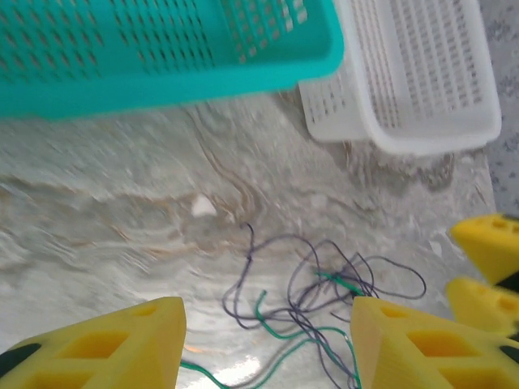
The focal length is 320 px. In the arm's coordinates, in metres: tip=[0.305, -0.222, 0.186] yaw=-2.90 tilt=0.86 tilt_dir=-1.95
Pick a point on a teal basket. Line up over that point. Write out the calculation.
Teal basket: pixel (78, 57)
Spot straight below the gripper: (137, 283)
Gap right in the image: about -0.057 m
Gap up in the image: about 0.159 m
Image right, in the arm's axes = (cos(yaw), sin(yaw)) = (cos(-2.90), sin(-2.90)) = (-0.971, -0.239)
Image up, in the arm's axes = (-sin(yaw), cos(yaw)) = (0.239, -0.971)
Move = gap right * image right + gap up * image up = -0.057 * (-0.971, -0.239) + 0.159 * (0.239, -0.971) = (0.093, -0.141) m
Goal = tip + move = (0.305, -0.222) + (0.093, -0.141) = (0.398, -0.363) m
Distance to move = sqrt(0.093^2 + (-0.141)^2) = 0.169 m
Already lined up (within 0.02 m)? 0.169 >= 0.02, so no
